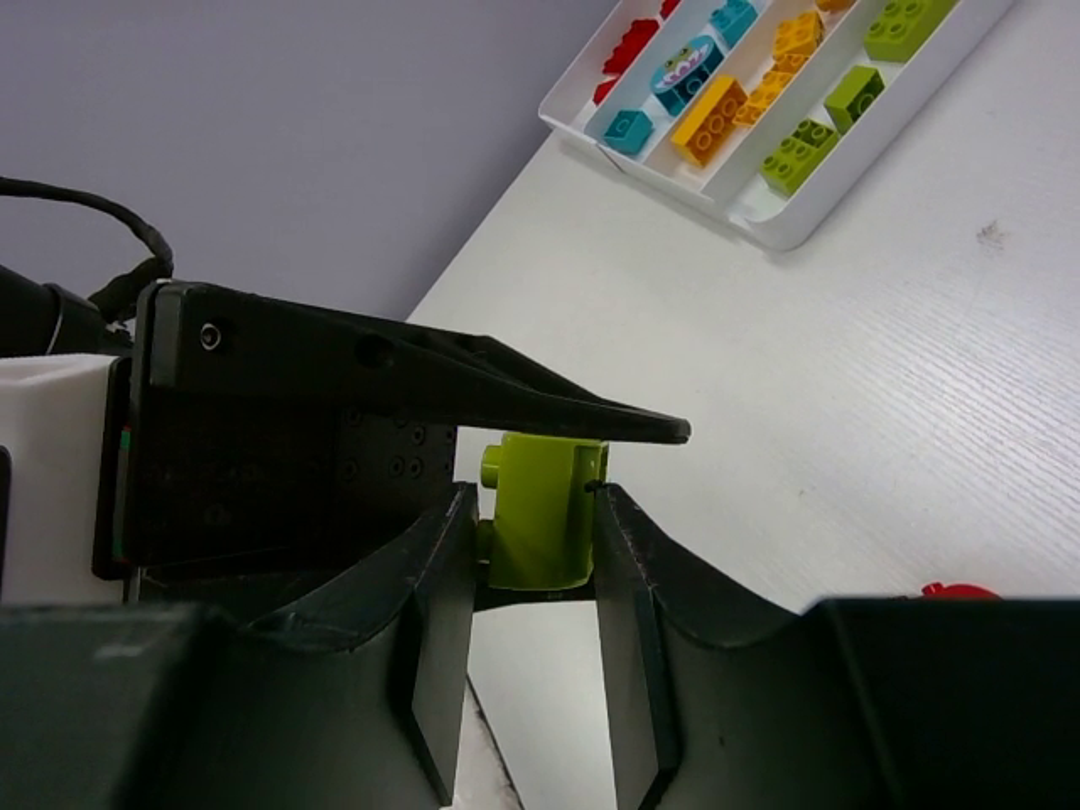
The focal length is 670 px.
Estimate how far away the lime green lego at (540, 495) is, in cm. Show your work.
Physical span ≈ 3.1 cm
Edges: (533, 589), (546, 436)
Span in the image = √((546 - 533)² + (589 - 436)²) = 154 px
Depth = focal length × physical span / span in the image = 670 × 3.1 / 154 = 13.5 cm
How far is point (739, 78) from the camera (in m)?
0.53
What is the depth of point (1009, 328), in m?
0.34
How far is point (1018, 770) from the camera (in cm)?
2.8
